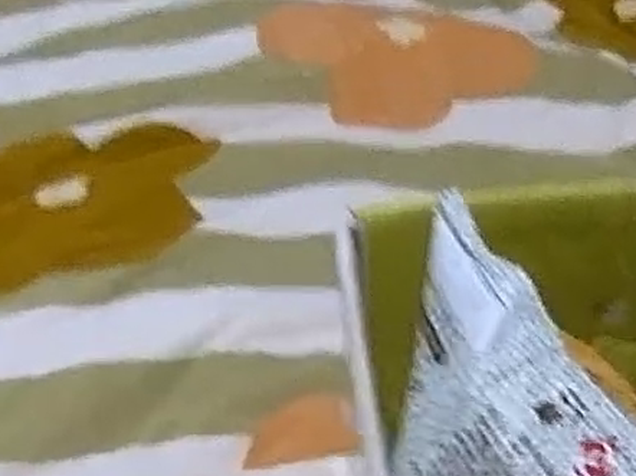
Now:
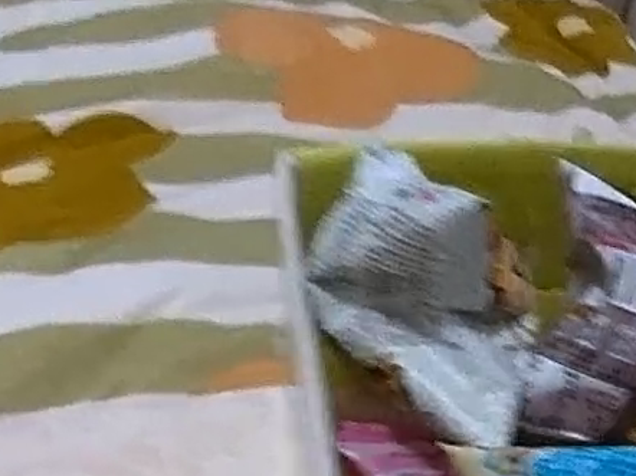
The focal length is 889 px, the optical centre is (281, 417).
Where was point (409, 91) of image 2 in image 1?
[464, 86]
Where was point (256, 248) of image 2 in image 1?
[312, 269]
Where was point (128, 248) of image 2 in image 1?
[174, 273]
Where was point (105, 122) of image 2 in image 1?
[145, 133]
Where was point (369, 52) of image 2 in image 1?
[420, 46]
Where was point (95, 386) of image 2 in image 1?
[144, 428]
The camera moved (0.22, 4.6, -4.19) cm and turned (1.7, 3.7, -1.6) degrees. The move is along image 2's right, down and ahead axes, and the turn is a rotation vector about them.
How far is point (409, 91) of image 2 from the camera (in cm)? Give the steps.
Same point in image 1: (464, 86)
Lens distortion: too large to triangulate
Depth by eye ≈ 91.9 cm
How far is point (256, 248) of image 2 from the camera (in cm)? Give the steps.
Same point in image 1: (312, 269)
Lens distortion: small
Without the rotation = (312, 269) rotated by (-1.7, -3.7, 1.6) degrees = (258, 296)
Shift in y = 296 - 248 = 48 px
Pixels from centre = 296 - 417 = -121 px
Depth = (focal length · move down - pixels from centre · move ahead) / shift = (889 · 4.6 - (-121) · (-4.19)) / 48 = (4089.4 - 506.99) / 48 = 3582.41 / 48 = 74.6 cm
